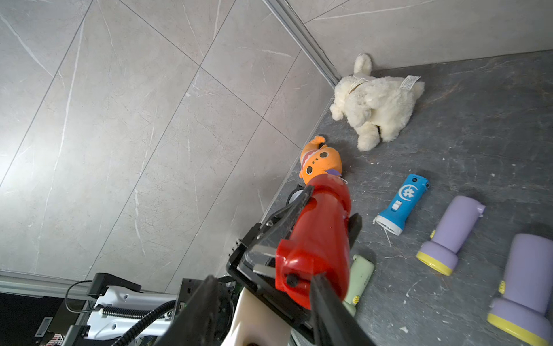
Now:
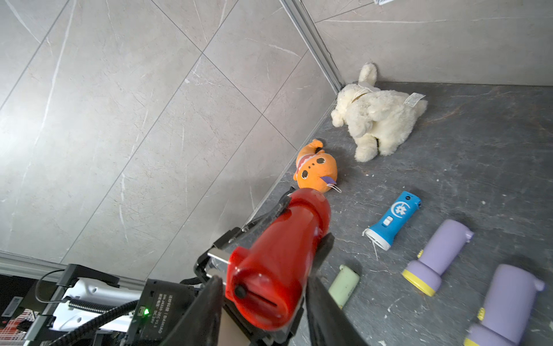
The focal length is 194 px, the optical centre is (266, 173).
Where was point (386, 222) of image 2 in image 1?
[395, 207]
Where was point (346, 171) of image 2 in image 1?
[350, 162]
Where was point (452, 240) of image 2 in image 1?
[465, 216]
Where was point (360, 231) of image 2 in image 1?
[370, 220]
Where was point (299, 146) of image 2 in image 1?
[303, 144]
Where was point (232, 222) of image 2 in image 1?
[244, 227]
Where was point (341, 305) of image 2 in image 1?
[358, 295]
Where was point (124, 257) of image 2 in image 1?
[143, 270]
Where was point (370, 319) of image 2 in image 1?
[389, 306]
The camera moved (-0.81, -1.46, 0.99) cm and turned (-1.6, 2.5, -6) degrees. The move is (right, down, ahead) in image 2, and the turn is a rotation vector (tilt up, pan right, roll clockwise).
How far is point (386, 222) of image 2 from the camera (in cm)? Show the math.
In image 1: (395, 207)
Lens distortion: small
With the camera's turn undone = (395, 207) rotated by (1.6, -2.5, 6) degrees = (379, 213)
Parallax in y = 213 - 222 = -9 px, too small to triangulate
Depth ≈ 38.2 cm
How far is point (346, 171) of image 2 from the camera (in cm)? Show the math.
In image 1: (350, 162)
Lens distortion: small
With the camera's turn undone = (350, 162) rotated by (1.6, -2.5, 6) degrees = (341, 165)
Parallax in y = 165 - 171 = -6 px, too small to triangulate
Depth ≈ 54.6 cm
